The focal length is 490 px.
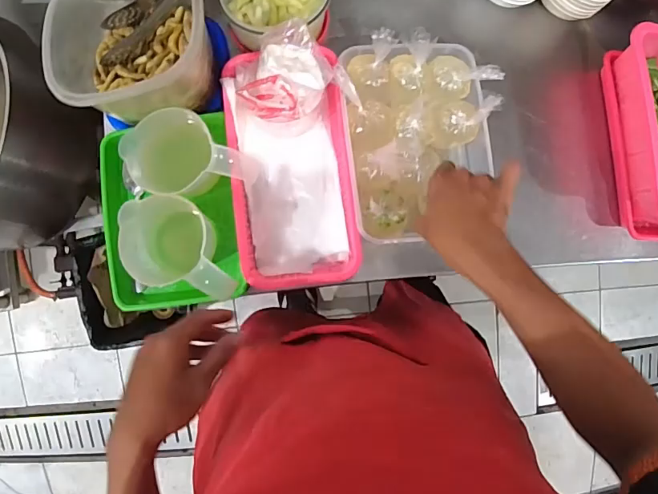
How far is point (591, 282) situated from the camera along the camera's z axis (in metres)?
1.569

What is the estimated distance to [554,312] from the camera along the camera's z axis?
39.4 centimetres

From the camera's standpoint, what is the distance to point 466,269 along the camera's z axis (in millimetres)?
432

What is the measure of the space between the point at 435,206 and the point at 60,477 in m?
1.743

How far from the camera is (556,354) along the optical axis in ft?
1.263

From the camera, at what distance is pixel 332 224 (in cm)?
60.9

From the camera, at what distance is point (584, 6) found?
0.579 m

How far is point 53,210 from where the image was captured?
2.925 ft

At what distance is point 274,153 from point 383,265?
24.9 centimetres

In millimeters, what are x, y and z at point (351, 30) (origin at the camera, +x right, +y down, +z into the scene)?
(31, -298, 628)

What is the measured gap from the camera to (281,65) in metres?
0.486

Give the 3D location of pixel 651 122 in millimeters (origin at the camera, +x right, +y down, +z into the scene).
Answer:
(402, -179, 514)

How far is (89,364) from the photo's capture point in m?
1.448

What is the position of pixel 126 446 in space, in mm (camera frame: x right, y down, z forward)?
(-160, 151, 339)
